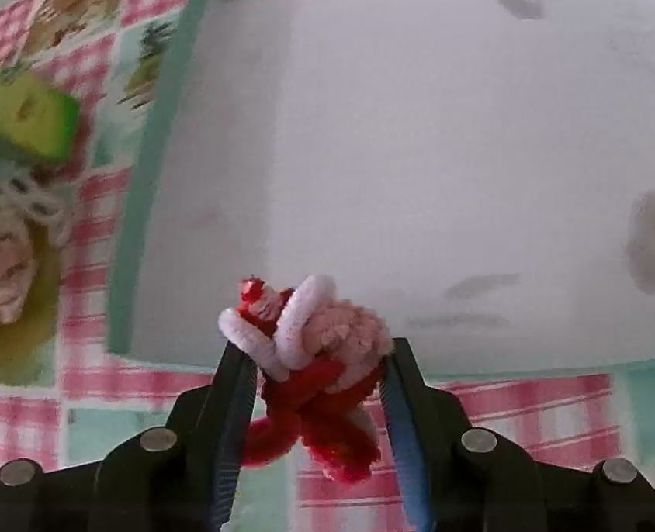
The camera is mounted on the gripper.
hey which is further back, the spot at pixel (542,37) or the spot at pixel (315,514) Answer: the spot at pixel (542,37)
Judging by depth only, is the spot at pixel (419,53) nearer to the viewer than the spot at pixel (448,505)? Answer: no
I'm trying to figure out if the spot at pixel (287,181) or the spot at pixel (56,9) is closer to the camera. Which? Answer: the spot at pixel (287,181)
